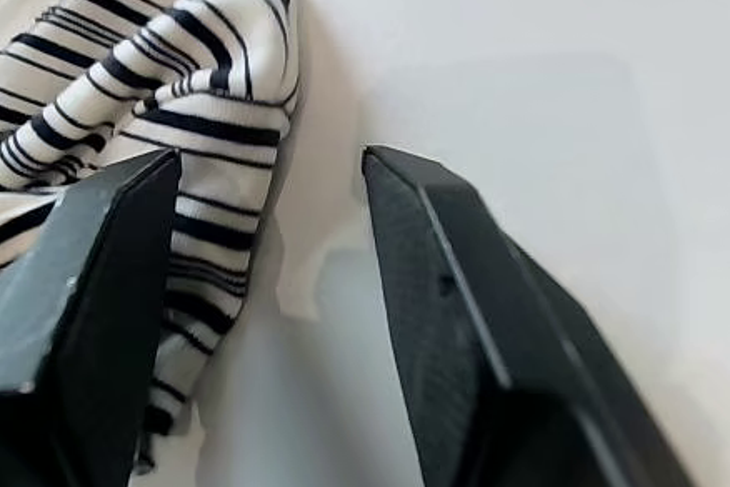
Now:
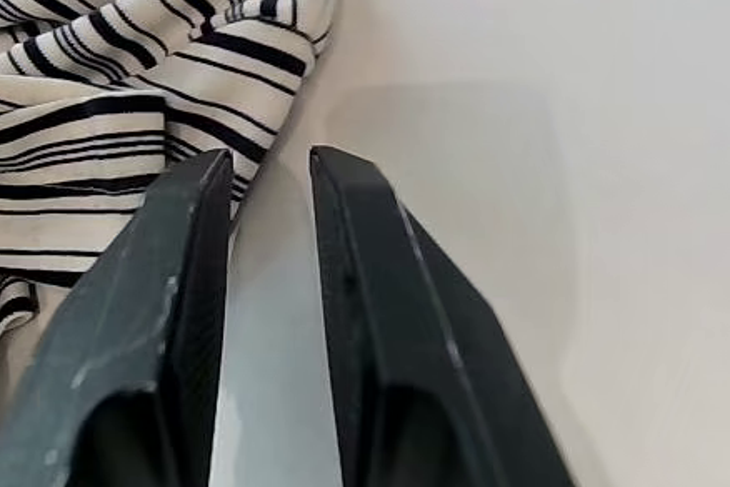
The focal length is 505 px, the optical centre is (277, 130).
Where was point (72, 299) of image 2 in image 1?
on the gripper
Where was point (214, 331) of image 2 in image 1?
on the gripper
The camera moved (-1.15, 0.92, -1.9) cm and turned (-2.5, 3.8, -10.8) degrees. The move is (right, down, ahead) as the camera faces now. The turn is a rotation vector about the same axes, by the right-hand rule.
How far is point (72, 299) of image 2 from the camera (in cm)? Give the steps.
In image 1: it moves with the camera, so can't triangulate
Estimated depth ≈ 6.3 cm
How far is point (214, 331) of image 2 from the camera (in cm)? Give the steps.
In image 1: it moves with the camera, so can't triangulate
Estimated depth ≈ 7.8 cm
